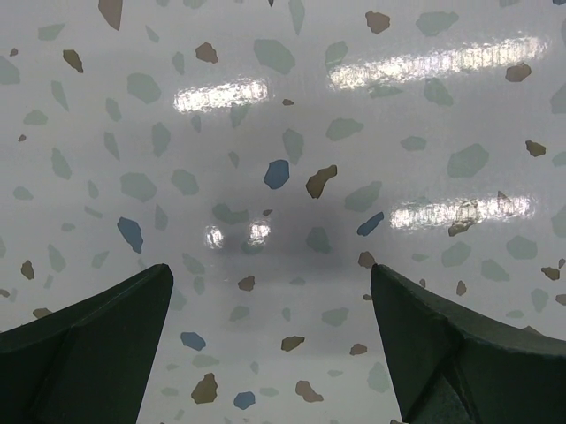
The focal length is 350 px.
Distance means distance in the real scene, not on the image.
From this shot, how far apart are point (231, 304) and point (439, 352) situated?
0.14 m

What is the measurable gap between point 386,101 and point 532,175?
78 millimetres

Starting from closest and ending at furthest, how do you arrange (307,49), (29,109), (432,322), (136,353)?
(432,322) < (136,353) < (307,49) < (29,109)

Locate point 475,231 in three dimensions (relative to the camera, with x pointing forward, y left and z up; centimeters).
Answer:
(17.1, -9.3, -0.9)

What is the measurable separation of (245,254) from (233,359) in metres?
0.07

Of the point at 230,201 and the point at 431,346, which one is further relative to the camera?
the point at 230,201

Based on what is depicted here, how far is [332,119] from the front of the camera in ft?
0.54

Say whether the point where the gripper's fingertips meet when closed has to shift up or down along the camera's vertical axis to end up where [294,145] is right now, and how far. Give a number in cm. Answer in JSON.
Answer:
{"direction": "up", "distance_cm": 5.8}

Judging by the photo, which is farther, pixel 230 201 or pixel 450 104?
pixel 230 201

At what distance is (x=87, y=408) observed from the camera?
8.6 cm

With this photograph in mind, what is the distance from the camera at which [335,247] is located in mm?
181

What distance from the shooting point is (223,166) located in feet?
0.57

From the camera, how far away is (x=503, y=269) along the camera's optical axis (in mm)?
175

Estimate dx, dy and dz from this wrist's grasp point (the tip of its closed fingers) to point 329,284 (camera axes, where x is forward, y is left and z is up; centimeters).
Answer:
(3.9, -3.0, -1.4)

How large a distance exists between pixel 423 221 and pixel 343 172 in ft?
0.15

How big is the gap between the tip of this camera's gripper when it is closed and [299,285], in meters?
0.05

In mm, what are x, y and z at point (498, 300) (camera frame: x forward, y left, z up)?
(180, -111, -45)

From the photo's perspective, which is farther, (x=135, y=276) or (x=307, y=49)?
(x=307, y=49)

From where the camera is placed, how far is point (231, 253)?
18.8 cm

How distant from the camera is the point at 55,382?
0.07 metres

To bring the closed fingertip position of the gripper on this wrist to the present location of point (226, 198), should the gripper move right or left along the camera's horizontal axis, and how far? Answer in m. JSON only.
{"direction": "left", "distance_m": 0.024}

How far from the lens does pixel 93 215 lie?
0.19 m

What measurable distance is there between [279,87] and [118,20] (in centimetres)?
8.2

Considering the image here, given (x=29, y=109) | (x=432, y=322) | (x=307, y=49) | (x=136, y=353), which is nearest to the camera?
(x=432, y=322)

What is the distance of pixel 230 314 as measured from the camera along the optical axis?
19.9 cm

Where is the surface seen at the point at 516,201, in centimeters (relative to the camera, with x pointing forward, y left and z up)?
(16.5, -11.1, 0.6)

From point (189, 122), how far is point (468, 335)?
0.15 meters
